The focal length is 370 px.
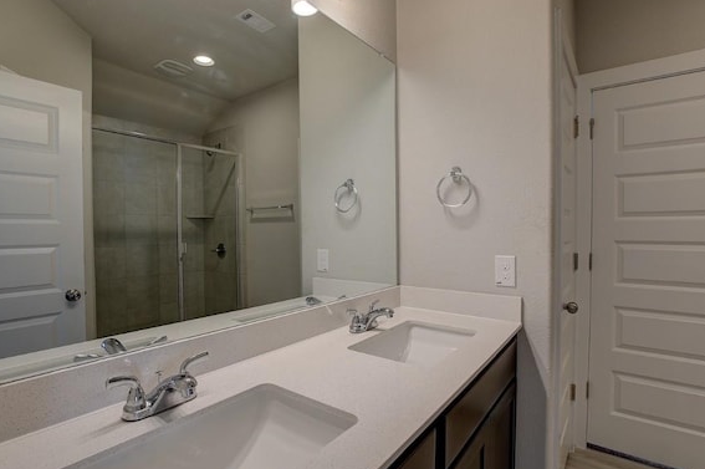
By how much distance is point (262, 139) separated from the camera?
129cm

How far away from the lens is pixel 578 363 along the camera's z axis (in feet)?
7.16

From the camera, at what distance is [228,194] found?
1204 mm

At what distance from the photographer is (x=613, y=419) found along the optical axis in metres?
2.11

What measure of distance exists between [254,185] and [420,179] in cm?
80

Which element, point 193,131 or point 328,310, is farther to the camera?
point 328,310

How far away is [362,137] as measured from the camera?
175 centimetres

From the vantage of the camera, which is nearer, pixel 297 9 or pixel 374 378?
pixel 374 378

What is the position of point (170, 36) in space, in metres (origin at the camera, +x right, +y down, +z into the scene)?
(-0.53, -0.58, 1.07)

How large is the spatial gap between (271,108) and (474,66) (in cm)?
88

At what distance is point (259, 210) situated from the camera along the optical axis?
4.26 feet

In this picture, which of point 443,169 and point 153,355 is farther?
point 443,169

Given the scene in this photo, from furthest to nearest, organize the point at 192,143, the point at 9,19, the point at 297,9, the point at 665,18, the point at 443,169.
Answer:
the point at 665,18
the point at 443,169
the point at 297,9
the point at 192,143
the point at 9,19

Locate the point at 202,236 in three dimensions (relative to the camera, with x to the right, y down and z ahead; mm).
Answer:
(-460, 7, 1118)

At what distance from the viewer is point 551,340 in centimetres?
146

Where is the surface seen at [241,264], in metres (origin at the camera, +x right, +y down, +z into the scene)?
(-0.37, 0.10, 1.23)

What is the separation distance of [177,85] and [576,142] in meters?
2.09

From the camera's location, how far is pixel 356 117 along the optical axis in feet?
5.73

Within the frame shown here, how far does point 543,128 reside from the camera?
55.5 inches

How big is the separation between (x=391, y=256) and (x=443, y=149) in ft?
1.80

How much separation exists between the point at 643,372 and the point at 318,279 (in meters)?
1.88

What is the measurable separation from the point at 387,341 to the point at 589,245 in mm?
1468

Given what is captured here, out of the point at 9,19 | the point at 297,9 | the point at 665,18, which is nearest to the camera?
the point at 9,19
